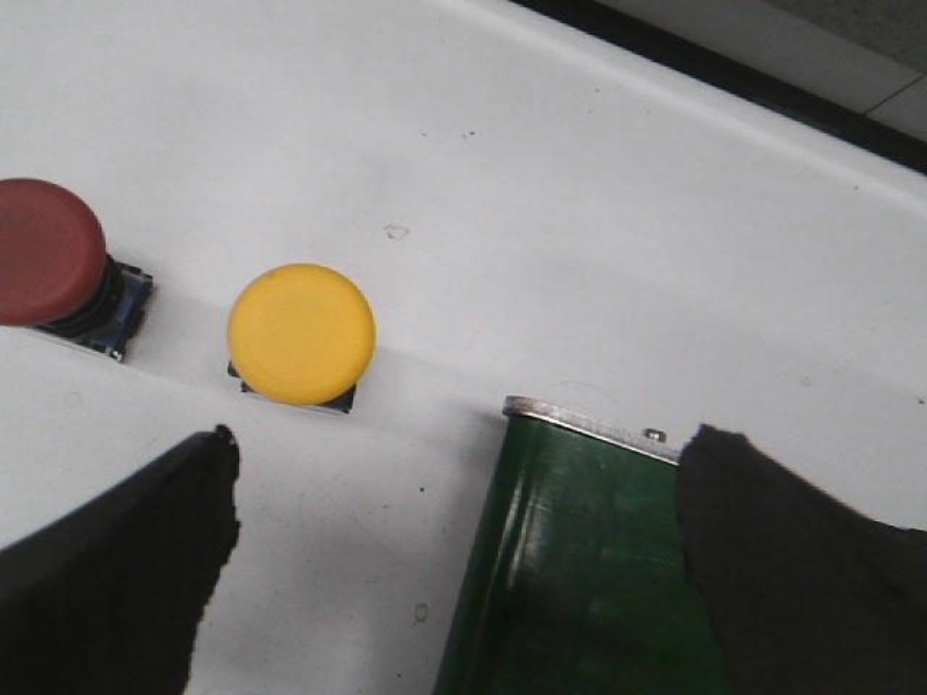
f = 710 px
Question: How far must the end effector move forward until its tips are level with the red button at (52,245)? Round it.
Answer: About 8 centimetres

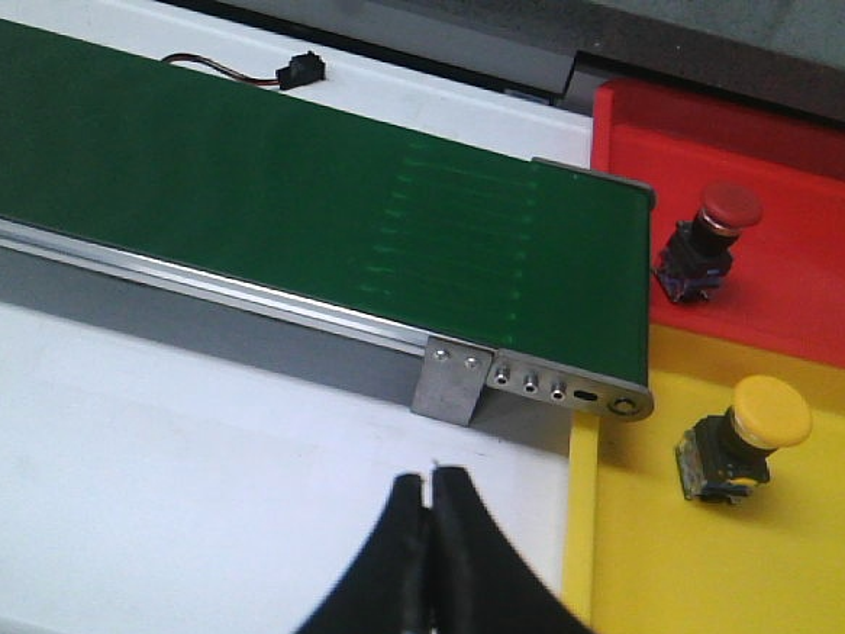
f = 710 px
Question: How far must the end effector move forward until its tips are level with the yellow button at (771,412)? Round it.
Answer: About 20 centimetres

